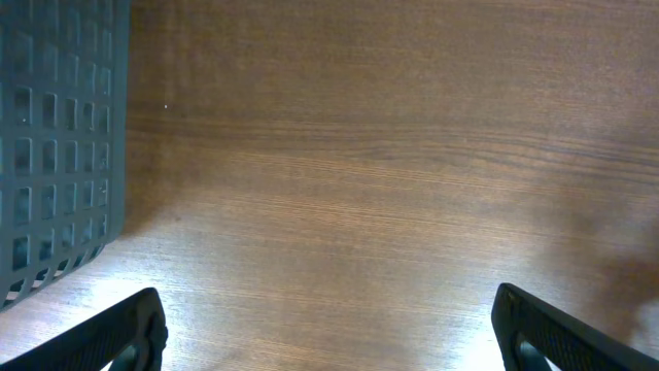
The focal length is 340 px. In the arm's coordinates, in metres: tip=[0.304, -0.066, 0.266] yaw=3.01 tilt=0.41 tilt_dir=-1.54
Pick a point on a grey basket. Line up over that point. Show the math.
Grey basket: at (63, 36)
Spot straight below the gripper: (347, 204)
Gap right in the image ≈ -0.230 m
Gap up in the image ≈ 0.143 m
Image right, in the arm's axes = (cos(yaw), sin(yaw)) = (cos(3.01), sin(3.01)) = (-0.991, 0.131)
Image up, in the arm's axes = (-sin(yaw), cos(yaw)) = (-0.131, -0.991)
Move = gap right × image right + gap up × image up = -0.230 × (-0.991, 0.131) + 0.143 × (-0.131, -0.991) = (0.209, -0.172) m
Goal = tip + move = (0.304, -0.066) + (0.209, -0.172) = (0.513, -0.238) m
Length of the move = √(0.209² + (-0.172)²) = 0.271 m
Lined up before the move (within 0.02 m)? 0.271 ≥ 0.02, so no
